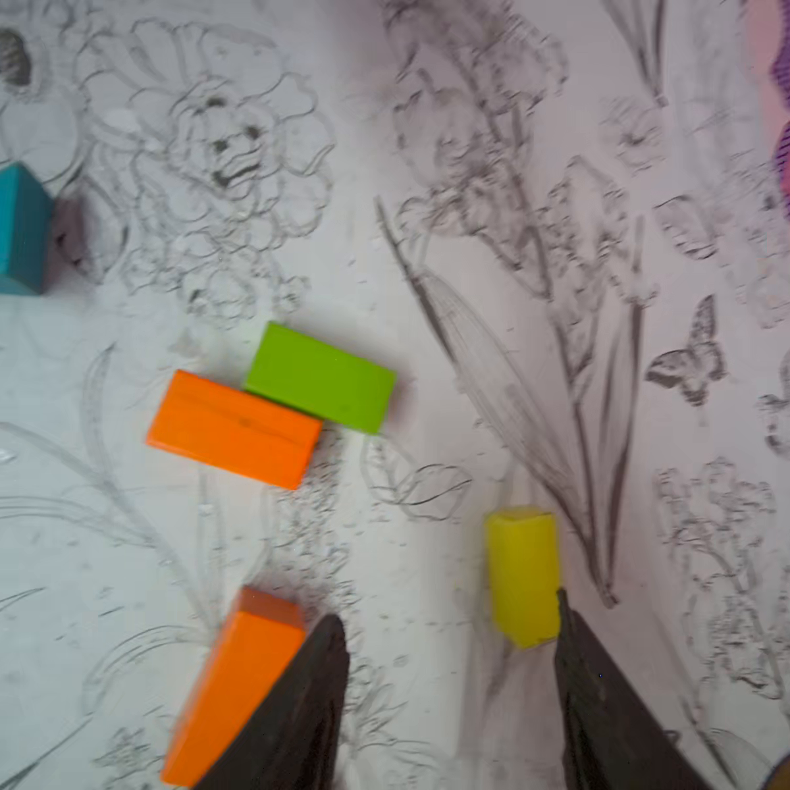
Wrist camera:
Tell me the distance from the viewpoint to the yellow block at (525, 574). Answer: roughly 23.0 centimeters
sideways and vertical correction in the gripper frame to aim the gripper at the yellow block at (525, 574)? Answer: right by 3.7 centimeters / down by 9.6 centimeters
